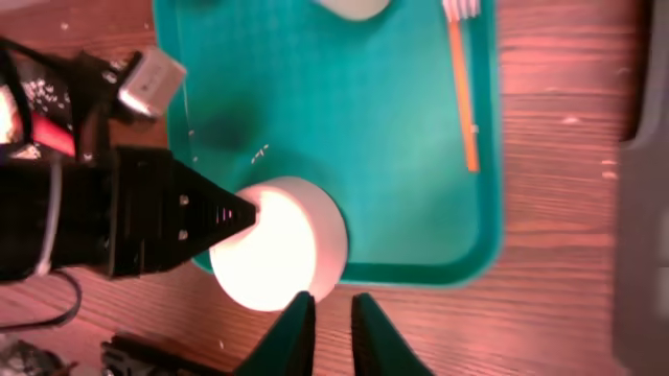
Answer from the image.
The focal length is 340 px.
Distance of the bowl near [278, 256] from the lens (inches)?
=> 10.2 inches
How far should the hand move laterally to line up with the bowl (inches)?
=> left 1.6 inches
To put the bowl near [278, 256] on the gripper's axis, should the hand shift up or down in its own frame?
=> down
